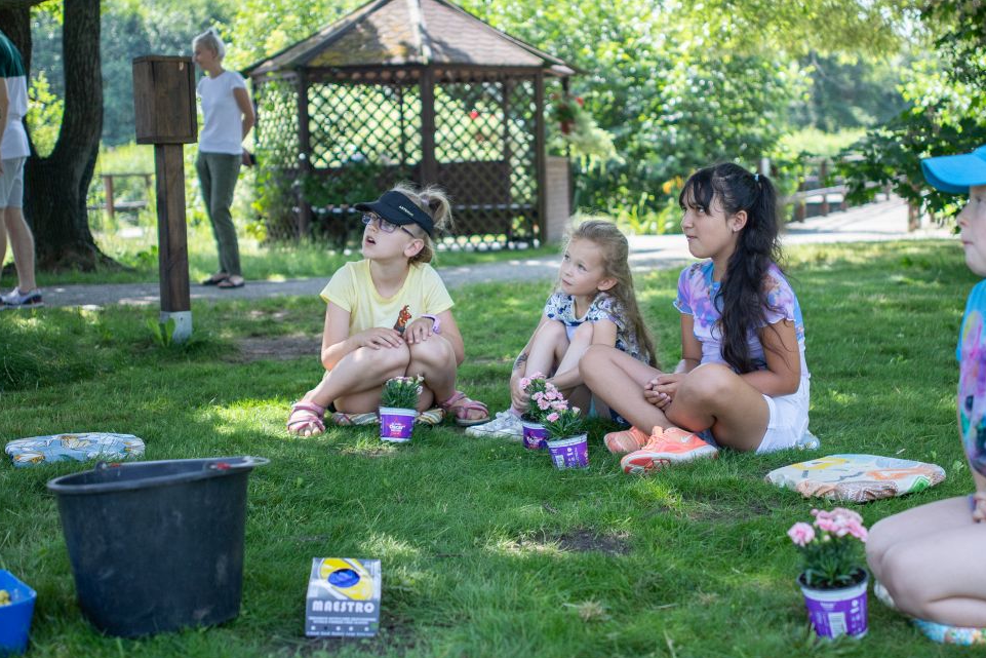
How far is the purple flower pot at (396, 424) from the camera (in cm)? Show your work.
Endpoints: (378, 421), (416, 421)
Physical span ~ 14.9 cm
Span in the image = 416 - 378 = 38 px
Focal length ~ 1150 px
Depth = focal length * physical span / span in the image = 1150 * 14.9 / 38 = 450.9 cm
